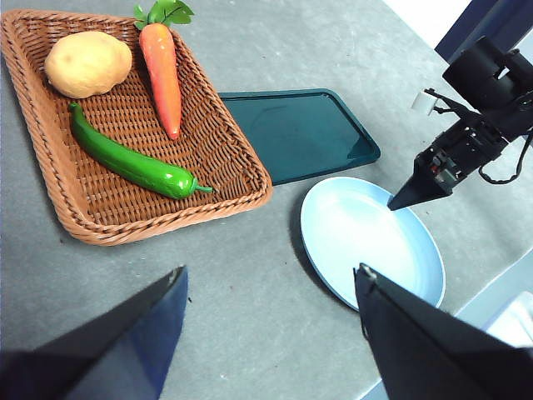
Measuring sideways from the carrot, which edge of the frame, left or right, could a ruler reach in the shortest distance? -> left
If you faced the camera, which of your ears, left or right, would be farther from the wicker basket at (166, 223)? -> left
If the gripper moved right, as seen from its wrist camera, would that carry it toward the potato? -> no
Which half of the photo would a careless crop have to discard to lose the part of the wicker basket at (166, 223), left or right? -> left
